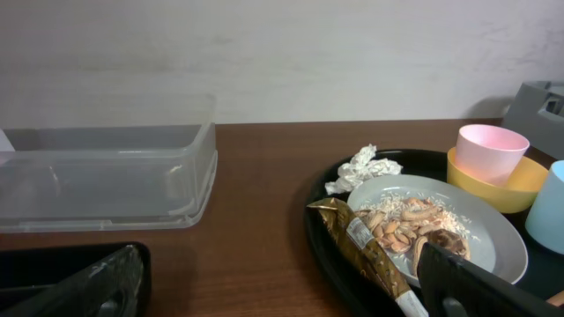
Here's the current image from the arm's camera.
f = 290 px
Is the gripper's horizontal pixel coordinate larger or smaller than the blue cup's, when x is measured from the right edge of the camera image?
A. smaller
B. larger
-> B
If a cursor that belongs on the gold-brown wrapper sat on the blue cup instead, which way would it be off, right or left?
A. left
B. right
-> B
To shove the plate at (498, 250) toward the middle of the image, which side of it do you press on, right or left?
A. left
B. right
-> B
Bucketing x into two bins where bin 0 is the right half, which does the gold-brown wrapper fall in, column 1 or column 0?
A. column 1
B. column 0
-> B
